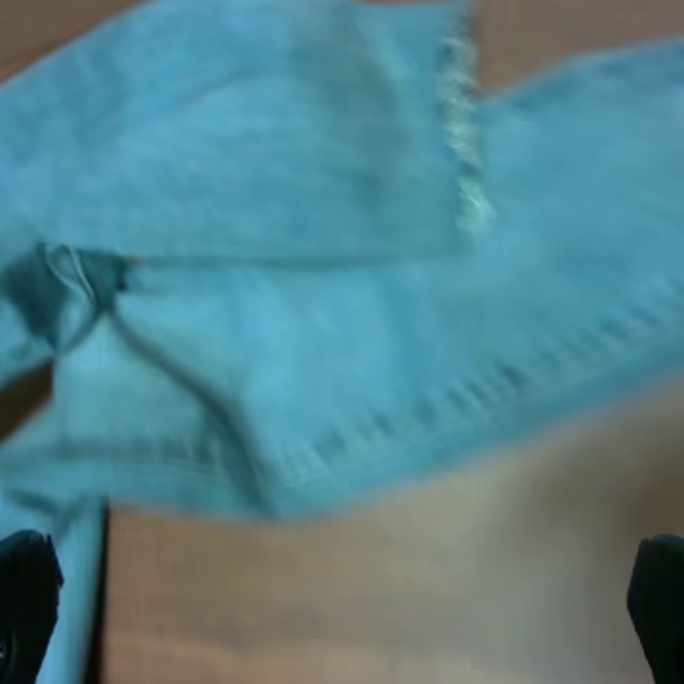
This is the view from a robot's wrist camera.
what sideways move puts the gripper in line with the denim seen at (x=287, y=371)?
Maybe 0.031 m to the left.
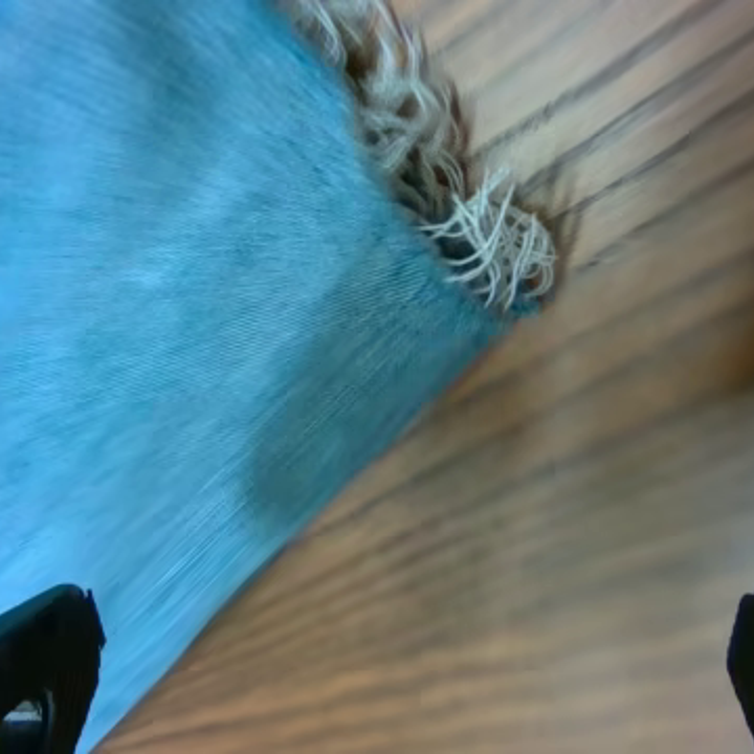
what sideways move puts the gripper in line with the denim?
Maybe 0.073 m to the left.
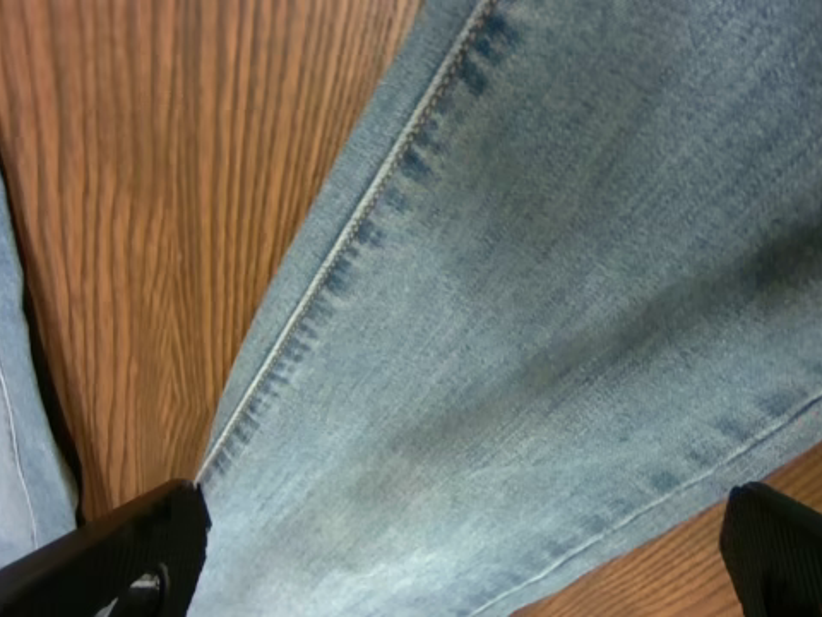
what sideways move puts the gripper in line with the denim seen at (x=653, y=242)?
Maybe 0.048 m to the right.
